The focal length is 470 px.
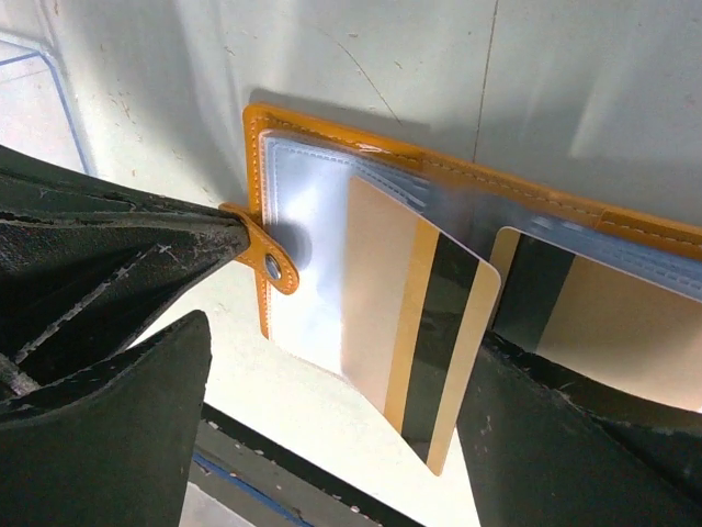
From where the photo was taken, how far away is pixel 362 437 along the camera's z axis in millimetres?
223

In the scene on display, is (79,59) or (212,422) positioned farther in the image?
(212,422)

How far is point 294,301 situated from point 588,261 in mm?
104

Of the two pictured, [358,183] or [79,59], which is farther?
[79,59]

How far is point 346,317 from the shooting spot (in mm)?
163

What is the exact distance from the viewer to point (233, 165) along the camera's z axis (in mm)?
161

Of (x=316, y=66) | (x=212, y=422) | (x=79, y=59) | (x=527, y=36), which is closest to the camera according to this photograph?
(x=527, y=36)

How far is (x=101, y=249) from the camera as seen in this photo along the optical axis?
13.1 cm

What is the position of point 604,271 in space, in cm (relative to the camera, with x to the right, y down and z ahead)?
(5.7, 0.2, 10.8)

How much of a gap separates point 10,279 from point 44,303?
12 millimetres

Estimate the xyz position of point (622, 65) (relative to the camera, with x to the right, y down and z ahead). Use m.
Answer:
(0.053, -0.039, 0.095)

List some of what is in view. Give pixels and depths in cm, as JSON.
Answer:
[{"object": "golden credit card", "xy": [412, 318], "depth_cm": 13.5}, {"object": "card holder", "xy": [539, 198], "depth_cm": 11.5}]

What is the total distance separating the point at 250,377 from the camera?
24.4cm

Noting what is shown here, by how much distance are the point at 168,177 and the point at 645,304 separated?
16.2cm

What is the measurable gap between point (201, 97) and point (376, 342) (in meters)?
0.098

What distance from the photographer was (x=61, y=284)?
0.129 metres

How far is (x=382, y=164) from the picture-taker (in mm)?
129

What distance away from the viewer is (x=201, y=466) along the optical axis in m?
0.349
